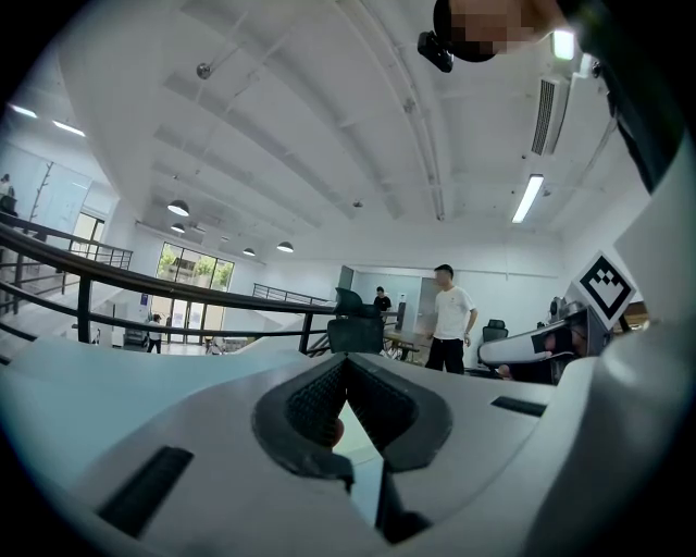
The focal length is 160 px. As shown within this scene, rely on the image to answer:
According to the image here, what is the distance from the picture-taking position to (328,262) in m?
5.546

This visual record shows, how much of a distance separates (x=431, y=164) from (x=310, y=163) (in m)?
2.487

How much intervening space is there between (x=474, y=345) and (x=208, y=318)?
393.99 inches

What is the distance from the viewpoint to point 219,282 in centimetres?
638.1

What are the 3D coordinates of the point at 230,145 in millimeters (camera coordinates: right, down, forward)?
(-2473, -2798, 2589)

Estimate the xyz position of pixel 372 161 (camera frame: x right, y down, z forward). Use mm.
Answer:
(561, -2178, 2804)

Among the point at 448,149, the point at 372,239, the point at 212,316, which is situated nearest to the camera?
the point at 448,149

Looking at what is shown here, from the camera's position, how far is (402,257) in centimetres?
418.2

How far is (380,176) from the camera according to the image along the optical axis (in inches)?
125.18

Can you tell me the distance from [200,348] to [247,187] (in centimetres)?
705.4

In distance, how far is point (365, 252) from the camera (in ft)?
15.928

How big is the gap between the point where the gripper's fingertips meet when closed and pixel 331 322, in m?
0.905

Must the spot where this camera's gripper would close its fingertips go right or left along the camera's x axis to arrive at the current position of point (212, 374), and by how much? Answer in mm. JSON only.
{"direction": "left", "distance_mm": 489}

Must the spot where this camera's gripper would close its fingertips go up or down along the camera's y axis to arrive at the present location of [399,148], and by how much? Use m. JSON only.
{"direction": "up", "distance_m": 2.194}

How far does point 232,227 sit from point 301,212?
3443 mm

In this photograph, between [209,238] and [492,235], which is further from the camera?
[209,238]

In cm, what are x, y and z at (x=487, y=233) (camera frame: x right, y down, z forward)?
(337.0, -93.9, 305.5)

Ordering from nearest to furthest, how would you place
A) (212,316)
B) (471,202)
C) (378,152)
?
(378,152) → (471,202) → (212,316)

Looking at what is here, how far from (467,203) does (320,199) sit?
381.2 cm

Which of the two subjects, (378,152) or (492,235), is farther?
(492,235)

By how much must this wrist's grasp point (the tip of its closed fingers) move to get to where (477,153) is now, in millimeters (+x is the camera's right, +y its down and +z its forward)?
(2089, -1923, 1673)

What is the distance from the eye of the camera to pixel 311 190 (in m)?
4.147

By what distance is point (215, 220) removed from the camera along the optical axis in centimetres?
556.5

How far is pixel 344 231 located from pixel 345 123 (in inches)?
141.29

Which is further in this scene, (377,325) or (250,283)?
(250,283)

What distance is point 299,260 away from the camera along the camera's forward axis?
640.1 cm

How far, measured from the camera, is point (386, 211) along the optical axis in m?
4.549
